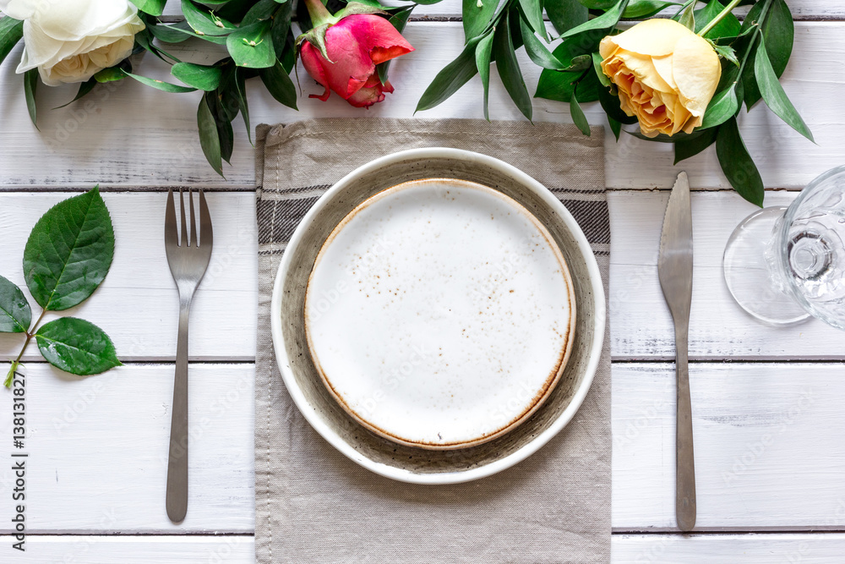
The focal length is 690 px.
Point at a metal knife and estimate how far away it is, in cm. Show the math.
Location: (680, 317)
Endpoints: (678, 175), (685, 530)
Apparent size = √((685 − 678)² + (530 − 175)²) = 355 px
Real size ≈ 23.1 cm
Distance = focal length × real size / apparent size = 690 × 23.1 / 355 = 44.9 cm
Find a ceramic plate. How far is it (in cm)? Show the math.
Location: (351, 424)
Endpoints: (341, 452), (536, 183)
Apparent size = √((536 − 341)² + (452 − 183)²) = 332 px
Real size ≈ 20.8 cm
Distance = focal length × real size / apparent size = 690 × 20.8 / 332 = 43.2 cm
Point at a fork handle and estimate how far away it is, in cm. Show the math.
Location: (180, 425)
Endpoints: (177, 522), (183, 300)
Apparent size = √((183 − 177)² + (522 − 300)²) = 222 px
Real size ≈ 14.2 cm
Distance = focal length × real size / apparent size = 690 × 14.2 / 222 = 44.1 cm
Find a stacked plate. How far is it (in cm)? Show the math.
Location: (438, 316)
Endpoints: (416, 481), (461, 151)
Apparent size = √((461 − 416)² + (481 − 151)²) = 333 px
Real size ≈ 21.0 cm
Distance = focal length × real size / apparent size = 690 × 21.0 / 333 = 43.5 cm
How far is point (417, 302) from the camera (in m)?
0.440
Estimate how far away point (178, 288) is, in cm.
45.0
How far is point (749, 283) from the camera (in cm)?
45.8
